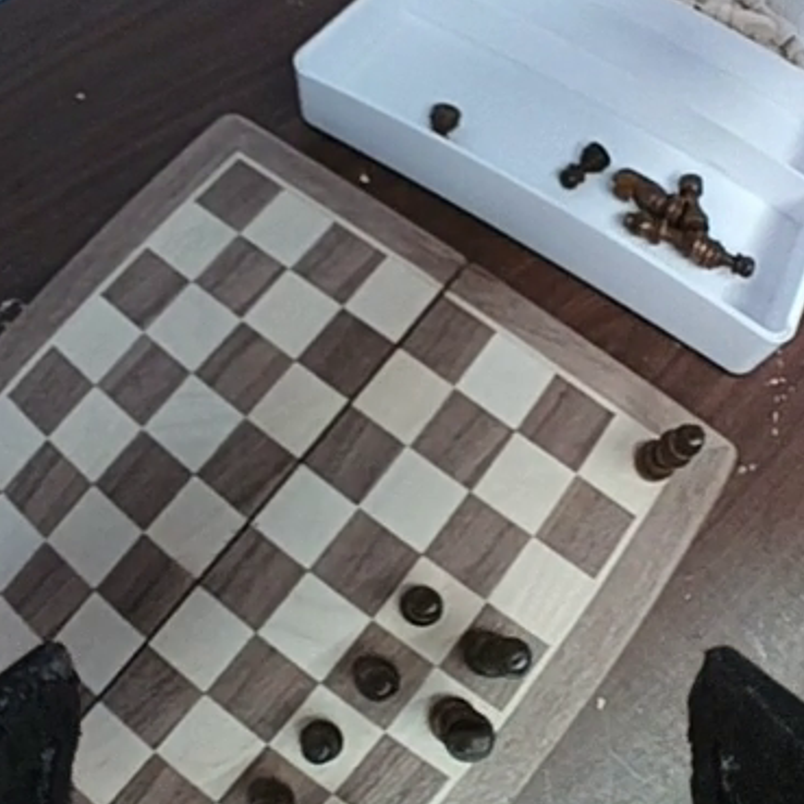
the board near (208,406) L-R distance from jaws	left: 72 mm
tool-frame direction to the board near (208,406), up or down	down
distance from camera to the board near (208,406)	288 mm
